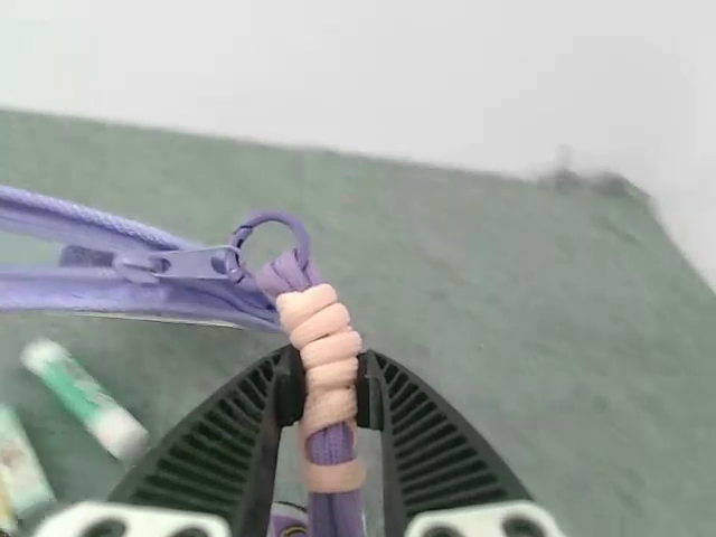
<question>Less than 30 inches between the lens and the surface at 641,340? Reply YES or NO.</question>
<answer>YES.</answer>
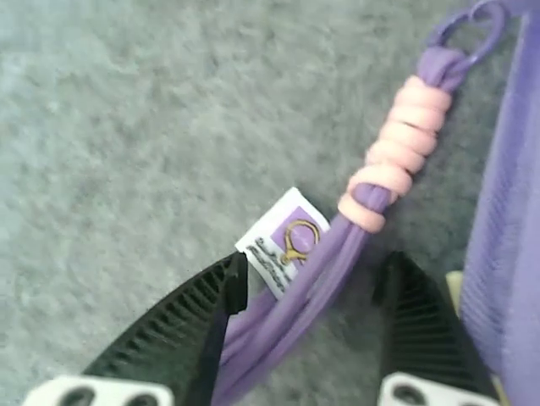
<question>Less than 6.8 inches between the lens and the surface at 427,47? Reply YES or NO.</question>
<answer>YES.</answer>
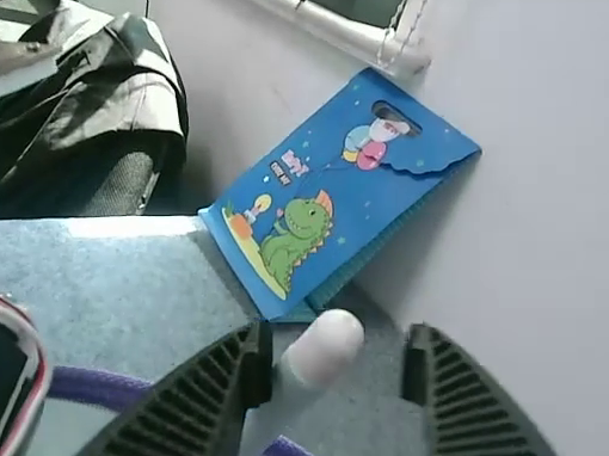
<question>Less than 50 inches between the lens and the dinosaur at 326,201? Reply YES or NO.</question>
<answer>YES.</answer>
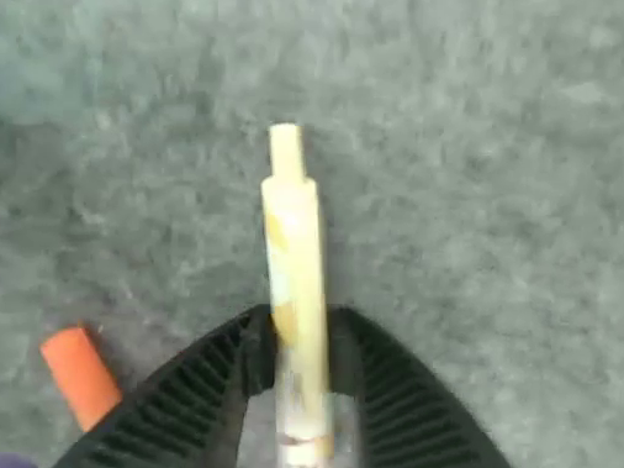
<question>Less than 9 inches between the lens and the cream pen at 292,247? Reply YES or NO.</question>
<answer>YES.</answer>
